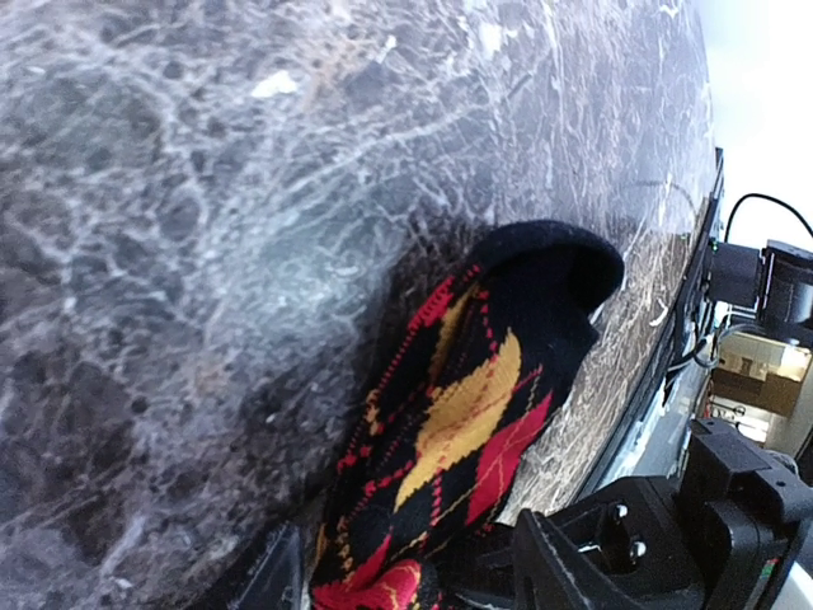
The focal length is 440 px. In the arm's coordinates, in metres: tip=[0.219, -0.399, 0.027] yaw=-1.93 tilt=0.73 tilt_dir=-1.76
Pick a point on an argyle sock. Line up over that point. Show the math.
Argyle sock: at (487, 361)
Going straight down, the gripper lands at: (388, 524)
Error right in the image: about 0.034 m
Error up in the image: about 0.033 m
Image right, in the arm's axes = (cos(yaw), sin(yaw)) = (cos(-1.93), sin(-1.93)) = (-0.352, -0.936)
Image up, in the arm's axes = (-sin(yaw), cos(yaw)) = (0.936, -0.352)
Move = error right * image right + error up * image up = 0.034 * (-0.352, -0.936) + 0.033 * (0.936, -0.352) = (0.019, -0.043) m
Goal = tip + move = (0.219, -0.399) + (0.019, -0.043) = (0.238, -0.442) m
Distance to move = sqrt(0.019^2 + (-0.043)^2) = 0.047 m
Lined up already (within 0.02 m)? 0.047 >= 0.02, so no
